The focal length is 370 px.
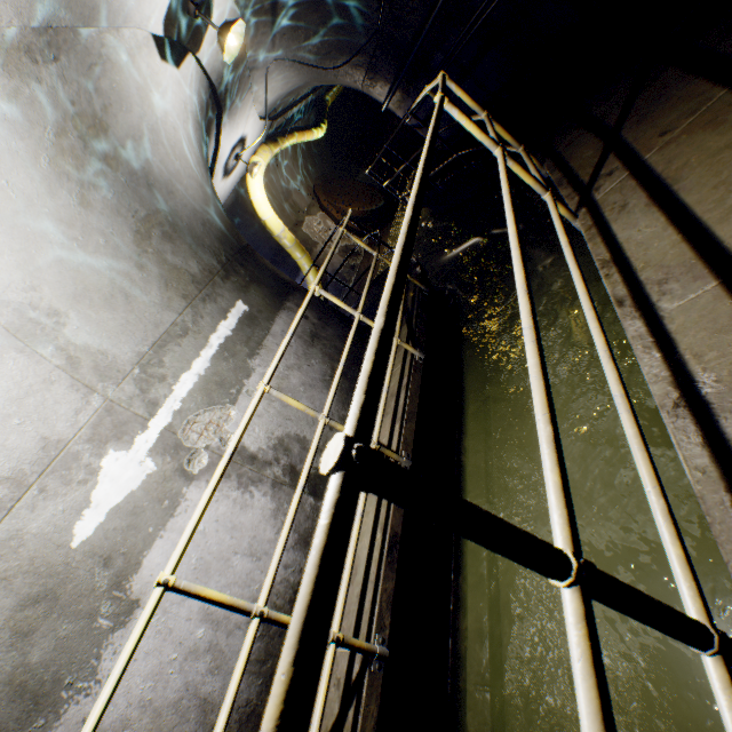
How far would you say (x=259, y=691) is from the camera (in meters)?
2.84

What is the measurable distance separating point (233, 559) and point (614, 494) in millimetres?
3012

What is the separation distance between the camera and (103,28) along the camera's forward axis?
3043mm

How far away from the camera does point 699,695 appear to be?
1.64 meters

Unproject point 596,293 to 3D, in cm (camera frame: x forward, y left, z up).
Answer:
(344, -217, 68)

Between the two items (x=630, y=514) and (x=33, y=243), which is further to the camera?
(x=33, y=243)

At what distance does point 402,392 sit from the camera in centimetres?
358

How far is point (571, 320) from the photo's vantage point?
3.54 meters

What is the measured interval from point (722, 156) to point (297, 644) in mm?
2632

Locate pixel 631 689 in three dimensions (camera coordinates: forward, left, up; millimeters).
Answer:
(1840, -1337, -1624)

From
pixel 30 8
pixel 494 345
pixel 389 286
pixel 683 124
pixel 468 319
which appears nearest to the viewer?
pixel 389 286

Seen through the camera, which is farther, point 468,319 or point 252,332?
point 468,319

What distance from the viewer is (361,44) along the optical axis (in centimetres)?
647

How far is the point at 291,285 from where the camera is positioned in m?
5.56

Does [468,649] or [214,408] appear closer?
[468,649]

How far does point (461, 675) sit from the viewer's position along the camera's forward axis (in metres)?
2.44

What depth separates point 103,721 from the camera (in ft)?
7.68

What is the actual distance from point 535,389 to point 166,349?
3.71 m

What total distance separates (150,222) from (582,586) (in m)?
4.73

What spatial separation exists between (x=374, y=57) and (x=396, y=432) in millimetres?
7130

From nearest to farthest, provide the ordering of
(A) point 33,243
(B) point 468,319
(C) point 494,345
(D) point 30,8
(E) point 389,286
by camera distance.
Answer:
1. (E) point 389,286
2. (D) point 30,8
3. (A) point 33,243
4. (C) point 494,345
5. (B) point 468,319

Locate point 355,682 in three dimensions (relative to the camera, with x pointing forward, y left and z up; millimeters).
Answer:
(2092, 62, -1807)

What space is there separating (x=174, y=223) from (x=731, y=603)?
216 inches
